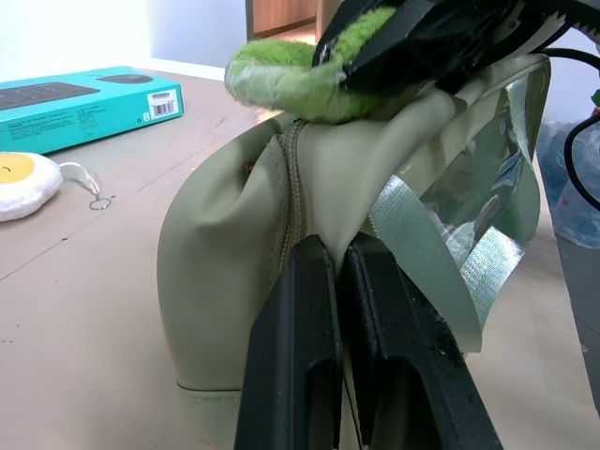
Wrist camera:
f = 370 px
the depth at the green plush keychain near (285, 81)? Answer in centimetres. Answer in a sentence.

In camera coordinates, the green plush keychain near (285, 81) has a depth of 10.4 cm.

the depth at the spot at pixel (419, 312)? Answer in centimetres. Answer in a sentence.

In camera coordinates, the spot at pixel (419, 312) has a depth of 6.5 cm.

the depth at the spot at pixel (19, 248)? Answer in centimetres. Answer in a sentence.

In camera coordinates, the spot at pixel (19, 248) has a depth of 28.8 cm.

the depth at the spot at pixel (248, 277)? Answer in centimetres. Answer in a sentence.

In camera coordinates, the spot at pixel (248, 277) has a depth of 11.0 cm.

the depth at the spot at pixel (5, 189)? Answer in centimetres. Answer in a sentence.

In camera coordinates, the spot at pixel (5, 189) has a depth of 29.3 cm.

